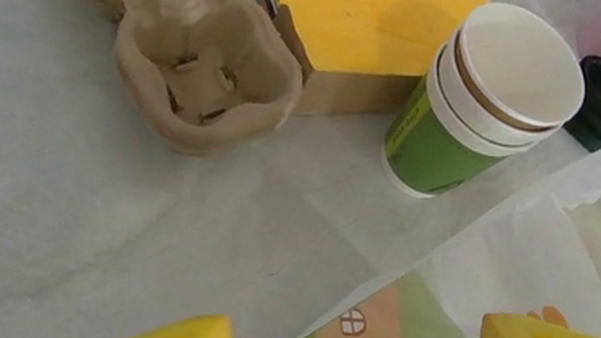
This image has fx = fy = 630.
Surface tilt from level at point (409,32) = 5 deg
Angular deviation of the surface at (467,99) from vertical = 5 deg
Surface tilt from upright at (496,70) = 89 deg
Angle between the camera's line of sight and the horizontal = 58 deg
